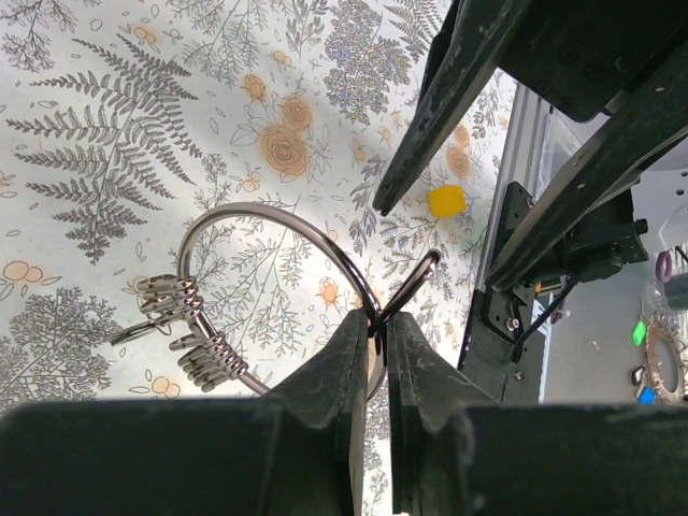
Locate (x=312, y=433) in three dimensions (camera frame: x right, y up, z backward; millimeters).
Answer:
(-3, -16, -42)

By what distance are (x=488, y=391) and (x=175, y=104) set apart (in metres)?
0.365

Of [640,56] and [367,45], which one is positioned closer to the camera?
[640,56]

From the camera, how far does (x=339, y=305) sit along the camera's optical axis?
1.209 feet

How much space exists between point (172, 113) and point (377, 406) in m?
0.280

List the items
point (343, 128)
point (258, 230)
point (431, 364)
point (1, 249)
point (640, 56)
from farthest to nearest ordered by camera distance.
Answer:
point (343, 128) → point (258, 230) → point (1, 249) → point (640, 56) → point (431, 364)

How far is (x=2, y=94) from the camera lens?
277 millimetres

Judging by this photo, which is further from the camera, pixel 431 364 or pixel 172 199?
pixel 172 199

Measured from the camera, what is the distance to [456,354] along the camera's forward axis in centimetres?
42.8

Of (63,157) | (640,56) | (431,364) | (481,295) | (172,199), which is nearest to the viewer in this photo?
(431,364)

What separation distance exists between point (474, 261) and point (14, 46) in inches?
15.80

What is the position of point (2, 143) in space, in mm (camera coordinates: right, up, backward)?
(-185, 62, -271)

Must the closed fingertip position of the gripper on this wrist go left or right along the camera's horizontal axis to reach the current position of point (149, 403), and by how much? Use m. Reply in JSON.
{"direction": "left", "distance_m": 0.027}

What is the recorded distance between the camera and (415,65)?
512 mm

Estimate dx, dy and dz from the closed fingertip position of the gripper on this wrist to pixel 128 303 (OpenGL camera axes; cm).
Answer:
(-13.8, -0.7, -13.5)

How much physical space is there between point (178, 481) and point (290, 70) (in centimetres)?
41.4

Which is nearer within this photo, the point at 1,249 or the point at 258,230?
the point at 1,249

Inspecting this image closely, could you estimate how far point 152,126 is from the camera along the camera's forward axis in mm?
321

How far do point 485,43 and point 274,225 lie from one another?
26.2cm

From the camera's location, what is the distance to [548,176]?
24.40 inches

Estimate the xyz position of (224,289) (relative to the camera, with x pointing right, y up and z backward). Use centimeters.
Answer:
(-7.9, -2.1, -31.9)

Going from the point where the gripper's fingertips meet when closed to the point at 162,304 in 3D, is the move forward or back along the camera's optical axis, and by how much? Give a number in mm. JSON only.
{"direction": "forward", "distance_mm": 34}

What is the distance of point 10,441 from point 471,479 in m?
0.031

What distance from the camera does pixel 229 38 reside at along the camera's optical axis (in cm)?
37.6

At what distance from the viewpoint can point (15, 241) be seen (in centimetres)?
26.2

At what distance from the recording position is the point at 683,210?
0.358 metres

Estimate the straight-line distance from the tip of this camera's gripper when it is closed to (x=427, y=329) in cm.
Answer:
27.8
